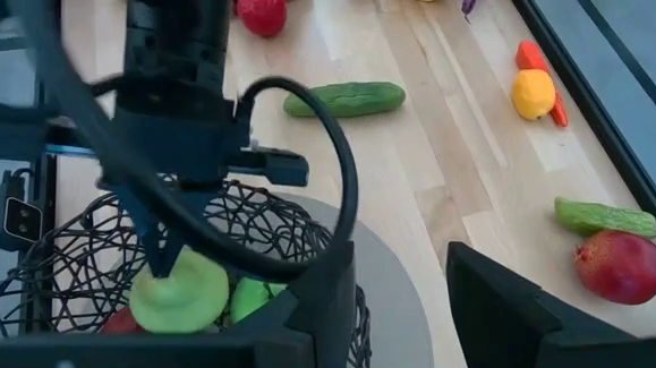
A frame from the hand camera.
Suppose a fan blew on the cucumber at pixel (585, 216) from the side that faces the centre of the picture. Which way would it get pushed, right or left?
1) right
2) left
1
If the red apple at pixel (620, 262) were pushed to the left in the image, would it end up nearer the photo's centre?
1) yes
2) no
1
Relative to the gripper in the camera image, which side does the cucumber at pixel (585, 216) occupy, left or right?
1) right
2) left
1
